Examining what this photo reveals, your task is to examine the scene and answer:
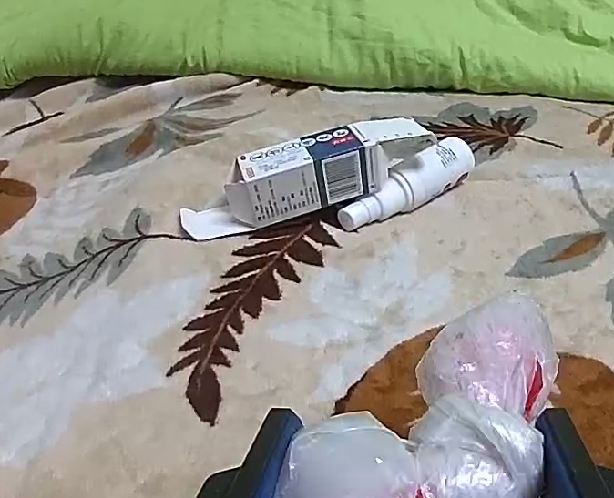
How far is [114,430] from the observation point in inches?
8.10

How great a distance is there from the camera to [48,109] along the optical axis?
0.523 meters

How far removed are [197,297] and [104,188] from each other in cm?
15.0

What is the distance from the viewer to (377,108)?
1.616ft

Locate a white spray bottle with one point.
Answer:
(413, 184)

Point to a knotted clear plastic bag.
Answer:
(423, 490)

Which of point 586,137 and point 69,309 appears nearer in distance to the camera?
point 69,309

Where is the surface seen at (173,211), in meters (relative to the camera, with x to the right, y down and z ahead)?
(-0.081, -0.022, 0.330)

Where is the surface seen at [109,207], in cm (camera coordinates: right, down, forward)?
(-12.9, -2.8, 34.9)

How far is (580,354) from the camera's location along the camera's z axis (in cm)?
22.7

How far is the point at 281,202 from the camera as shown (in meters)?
0.306

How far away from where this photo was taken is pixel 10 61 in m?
0.545

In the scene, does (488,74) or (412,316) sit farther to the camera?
(488,74)

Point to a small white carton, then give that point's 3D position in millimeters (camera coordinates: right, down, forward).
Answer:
[304,184], at (-2, -35, 303)

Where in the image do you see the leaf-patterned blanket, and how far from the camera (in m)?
(57,308), 0.274 m

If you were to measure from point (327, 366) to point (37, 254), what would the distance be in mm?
205

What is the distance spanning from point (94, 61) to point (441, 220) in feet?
1.372

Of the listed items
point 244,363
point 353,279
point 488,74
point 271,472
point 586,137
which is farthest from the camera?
point 488,74

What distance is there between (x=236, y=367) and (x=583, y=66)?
462 millimetres

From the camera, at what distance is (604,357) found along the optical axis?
22.4cm

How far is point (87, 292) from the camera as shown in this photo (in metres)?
0.282
